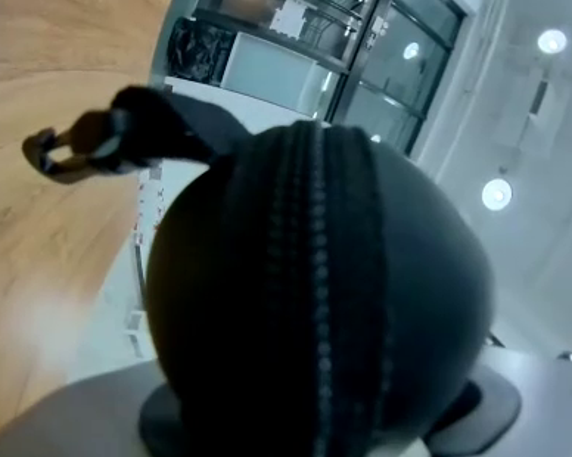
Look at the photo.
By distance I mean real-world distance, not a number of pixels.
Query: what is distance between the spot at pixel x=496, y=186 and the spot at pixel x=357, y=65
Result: 2.97 metres
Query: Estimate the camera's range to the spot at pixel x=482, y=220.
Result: 2.86 metres
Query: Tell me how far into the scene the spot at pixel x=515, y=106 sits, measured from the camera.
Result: 2.18 metres
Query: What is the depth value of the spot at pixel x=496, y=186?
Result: 2.53 metres
